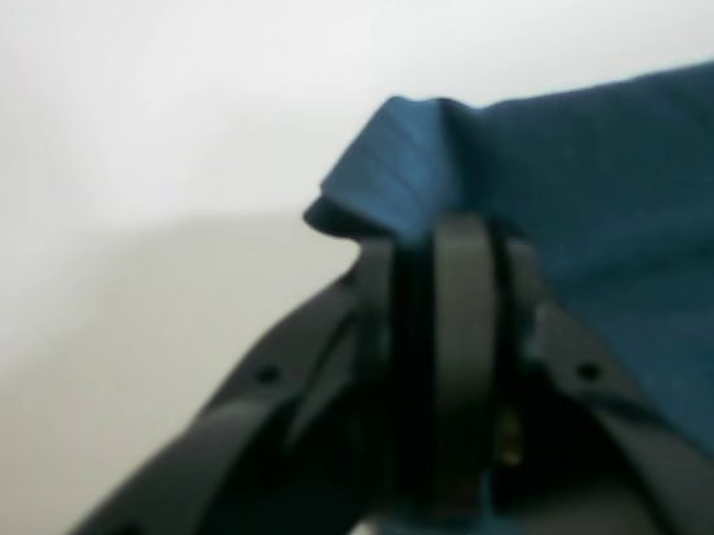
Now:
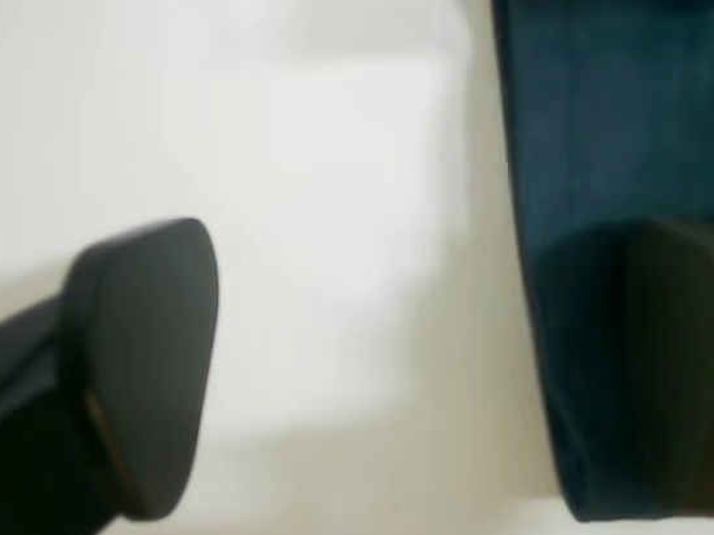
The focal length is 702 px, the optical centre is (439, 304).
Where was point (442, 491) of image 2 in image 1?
out of view
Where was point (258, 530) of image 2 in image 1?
out of view
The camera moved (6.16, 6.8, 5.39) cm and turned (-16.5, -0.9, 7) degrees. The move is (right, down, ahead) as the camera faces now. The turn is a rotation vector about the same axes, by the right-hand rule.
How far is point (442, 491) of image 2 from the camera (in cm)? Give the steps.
Same point in image 1: out of view, so can't triangulate
Depth ~ 14.8 cm
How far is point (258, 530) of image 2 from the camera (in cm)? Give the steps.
Same point in image 1: out of view, so can't triangulate
Depth ~ 16.3 cm
